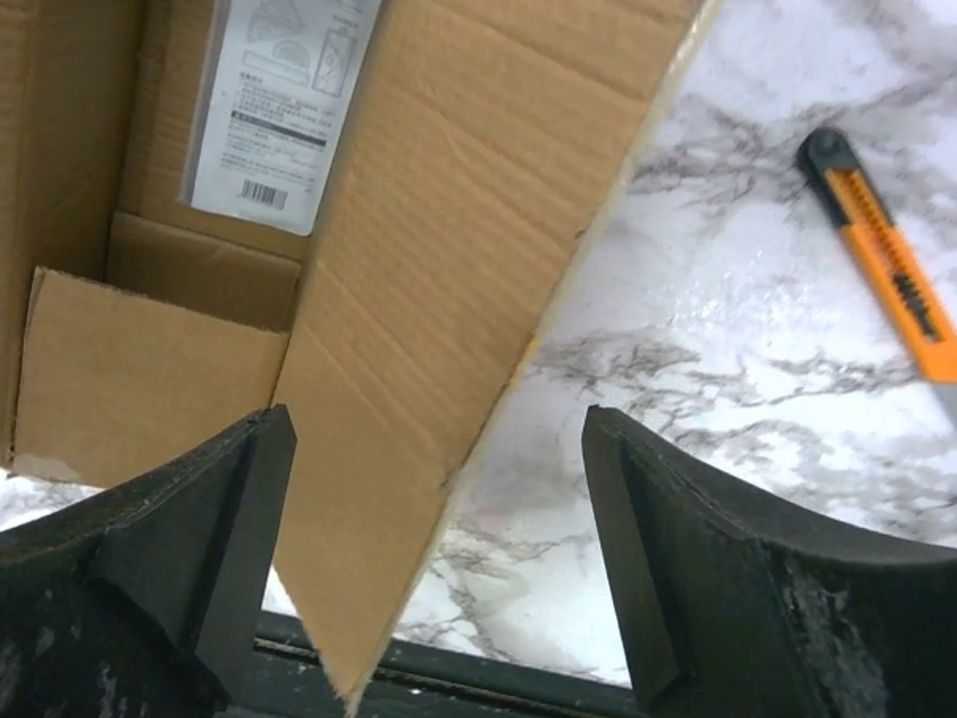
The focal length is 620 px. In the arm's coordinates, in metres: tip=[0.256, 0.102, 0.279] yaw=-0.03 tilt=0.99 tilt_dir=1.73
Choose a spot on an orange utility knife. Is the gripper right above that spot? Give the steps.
Orange utility knife: pixel (826, 156)
Spot straight below the gripper: (493, 416)
Offset right in the image ≈ 0.153 m
Offset up in the image ≈ 0.141 m
Image right, in the arm's axes = (cos(yaw), sin(yaw)) = (cos(-0.03), sin(-0.03)) = (1.000, -0.030)
Image up, in the arm's axes = (-sin(yaw), cos(yaw)) = (0.030, 1.000)
Move = offset right × image right + offset up × image up = 0.153 × (1.000, -0.030) + 0.141 × (0.030, 1.000) = (0.157, 0.136) m
Target = tip + move = (0.256, 0.102) + (0.157, 0.136) = (0.413, 0.238) m
Length of the move = √(0.157² + 0.136²) = 0.208 m
Lined up (within 0.02 m)? 0.208 ≥ 0.02, so no
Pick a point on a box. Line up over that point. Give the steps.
Box: pixel (520, 80)
Spot straight below the gripper: (493, 416)
Offset right in the image ≈ 0.016 m
Offset up in the image ≈ 0.102 m
Image right, in the arm's axes = (cos(yaw), sin(yaw)) = (cos(-0.03), sin(-0.03)) = (1.000, -0.030)
Image up, in the arm's axes = (-sin(yaw), cos(yaw)) = (0.030, 1.000)
Move = offset right × image right + offset up × image up = 0.016 × (1.000, -0.030) + 0.102 × (0.030, 1.000) = (0.019, 0.102) m
Target = tip + move = (0.256, 0.102) + (0.019, 0.102) = (0.275, 0.204) m
Length of the move = √(0.019² + 0.102²) = 0.104 m
Lined up before the move (within 0.02 m)? 0.104 ≥ 0.02, so no
